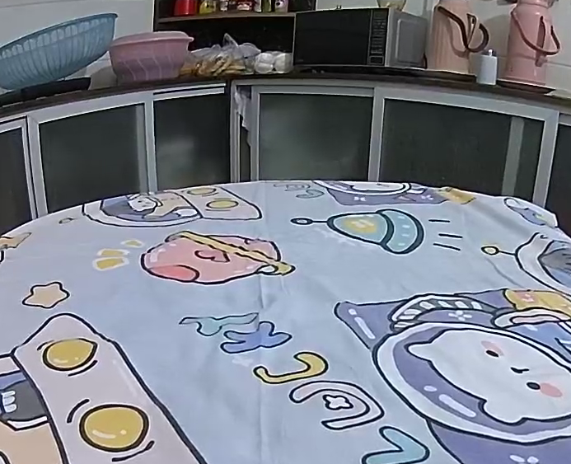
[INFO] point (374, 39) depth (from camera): 6.1 ft
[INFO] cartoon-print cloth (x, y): (314, 369)
